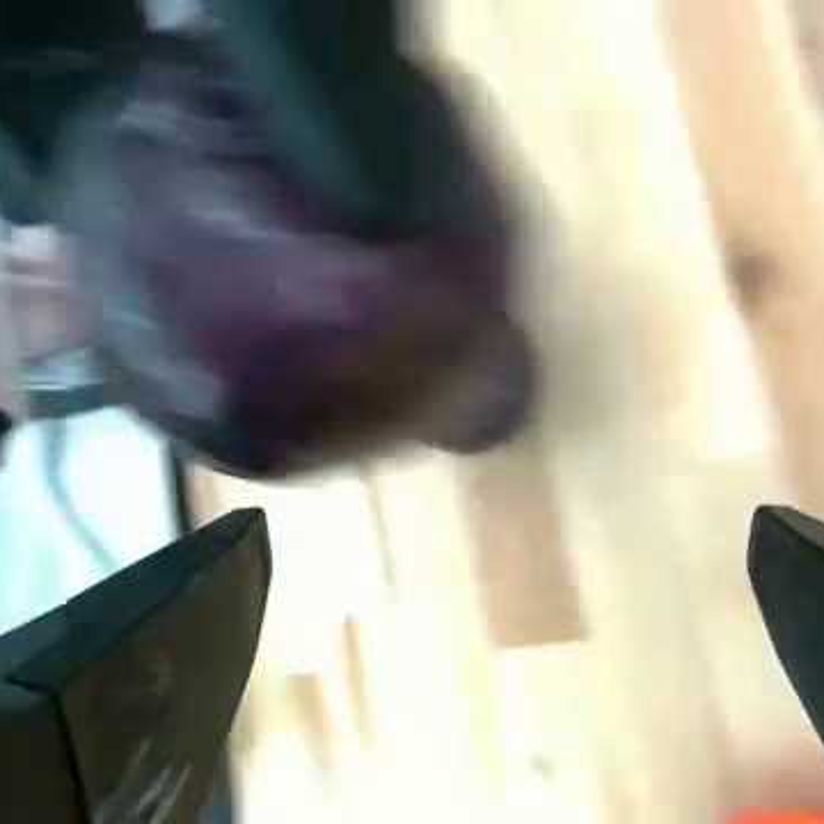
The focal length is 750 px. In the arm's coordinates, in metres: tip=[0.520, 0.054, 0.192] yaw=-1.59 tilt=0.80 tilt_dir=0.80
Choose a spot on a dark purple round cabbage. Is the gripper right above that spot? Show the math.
Dark purple round cabbage: at (312, 342)
Spot straight below the gripper: (794, 535)
Gap right in the image ≈ 0.000 m
Gap up in the image ≈ 0.022 m
Image right, in the arm's axes = (cos(yaw), sin(yaw)) = (cos(-1.59), sin(-1.59)) = (-0.019, -1.000)
Image up, in the arm's axes = (-sin(yaw), cos(yaw)) = (1.000, -0.019)
Move = gap right · image right + gap up · image up = 0.000 · (-0.019, -1.000) + 0.022 · (1.000, -0.019) = (0.022, 0.000) m
Goal = tip + move = (0.520, 0.054) + (0.022, 0.000) = (0.542, 0.054) m
Length of the move = √(0.022² + 0.000²) = 0.022 m
Lined up (within 0.02 m)? 0.022 ≥ 0.02, so no
